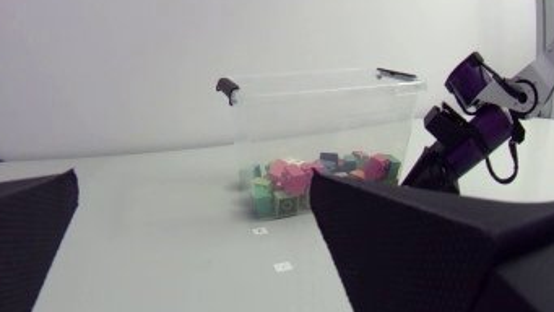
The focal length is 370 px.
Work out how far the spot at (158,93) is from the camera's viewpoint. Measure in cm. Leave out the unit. 74.5
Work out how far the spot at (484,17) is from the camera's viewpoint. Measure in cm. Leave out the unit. 102.6
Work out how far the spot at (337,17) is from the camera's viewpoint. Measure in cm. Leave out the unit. 83.5
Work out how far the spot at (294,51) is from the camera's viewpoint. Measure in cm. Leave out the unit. 82.5
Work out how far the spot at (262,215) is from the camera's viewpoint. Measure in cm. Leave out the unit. 50.1
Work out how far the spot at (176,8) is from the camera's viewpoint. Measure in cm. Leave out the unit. 69.9
